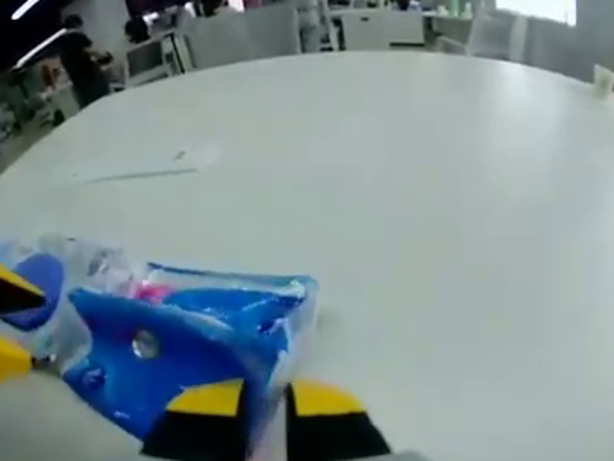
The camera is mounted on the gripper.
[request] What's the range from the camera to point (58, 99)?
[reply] About 3.093 metres
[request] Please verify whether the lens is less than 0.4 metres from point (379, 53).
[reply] No
